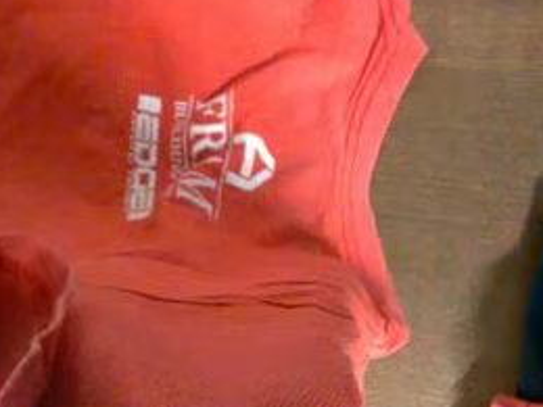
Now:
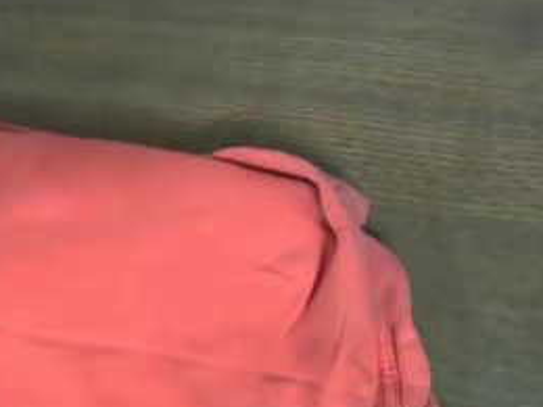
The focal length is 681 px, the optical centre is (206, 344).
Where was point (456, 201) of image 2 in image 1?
[426, 58]
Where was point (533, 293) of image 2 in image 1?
[477, 112]
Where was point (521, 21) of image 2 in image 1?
out of view
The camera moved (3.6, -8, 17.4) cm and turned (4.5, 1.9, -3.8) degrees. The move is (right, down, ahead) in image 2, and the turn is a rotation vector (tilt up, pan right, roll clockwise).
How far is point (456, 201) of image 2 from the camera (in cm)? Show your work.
Same point in image 1: (426, 58)
Lens distortion: small
With the camera's turn undone = (426, 58) rotated by (-4.5, -1.9, 3.8) degrees = (412, 135)
Shift in y = 135 - 201 = -66 px
Pixels from centre = 135 - 344 = -209 px
Depth = (focal length * move down - pixels from centre * move ahead) / shift = (681 * (-8) - (-209) * 17.4) / (-66) = (-5448 - (-3636.6)) / (-66) = -1811.4 / (-66) = 27.4 cm
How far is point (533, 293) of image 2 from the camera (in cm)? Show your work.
Same point in image 1: (477, 112)
Lens distortion: small
With the camera's turn undone = (477, 112) rotated by (-4.5, -1.9, 3.8) degrees = (458, 190)
Shift in y = 190 - 293 = -103 px
Pixels from centre = 190 - 344 = -154 px
Depth = (focal length * move down - pixels from centre * move ahead) / shift = (681 * (-8) - (-154) * 17.4) / (-103) = (-5448 - (-2679.6)) / (-103) = -2768.4 / (-103) = 26.9 cm
